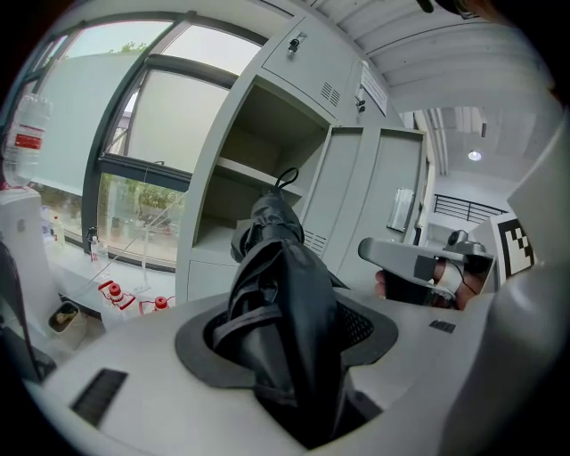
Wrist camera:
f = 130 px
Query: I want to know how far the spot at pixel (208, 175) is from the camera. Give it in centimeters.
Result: 24.0
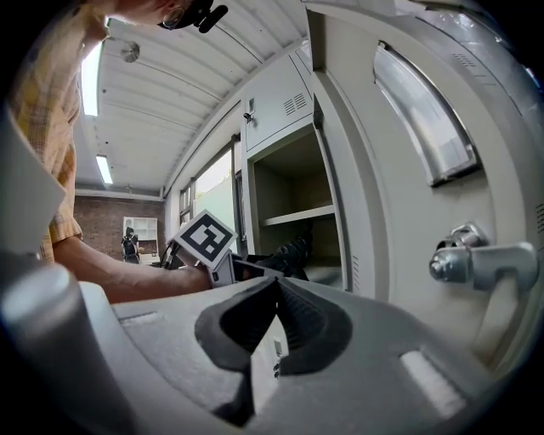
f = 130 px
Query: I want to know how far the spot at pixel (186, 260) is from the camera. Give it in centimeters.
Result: 16.3
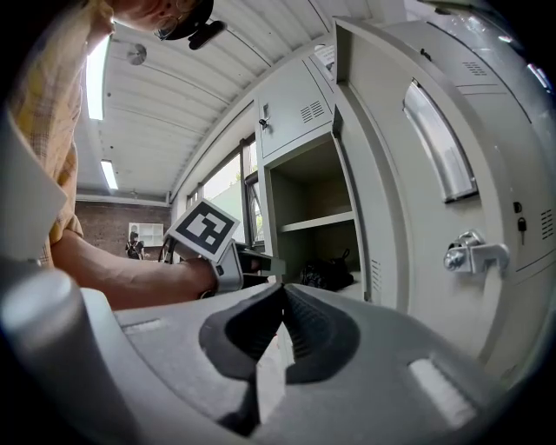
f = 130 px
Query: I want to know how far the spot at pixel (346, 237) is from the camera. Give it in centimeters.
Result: 63.3
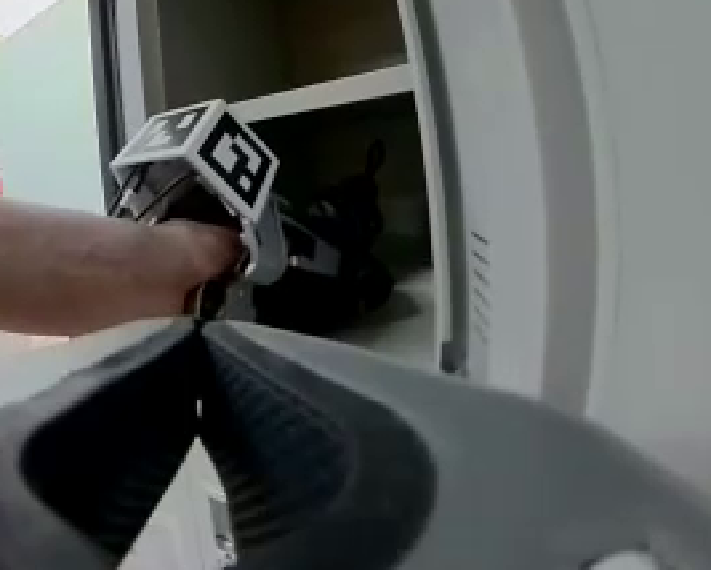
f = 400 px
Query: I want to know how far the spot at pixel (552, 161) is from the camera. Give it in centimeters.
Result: 11.6
